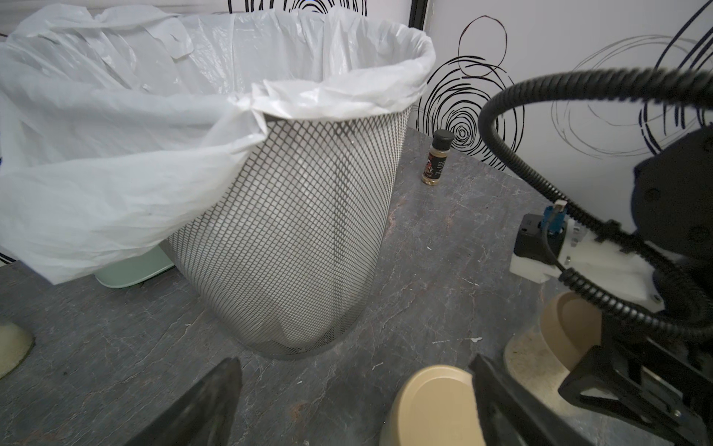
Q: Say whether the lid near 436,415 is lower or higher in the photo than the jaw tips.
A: lower
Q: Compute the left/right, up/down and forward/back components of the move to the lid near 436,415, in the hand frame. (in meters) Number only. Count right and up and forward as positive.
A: (+0.058, -0.102, +0.037)
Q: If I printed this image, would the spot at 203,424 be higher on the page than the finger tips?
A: no
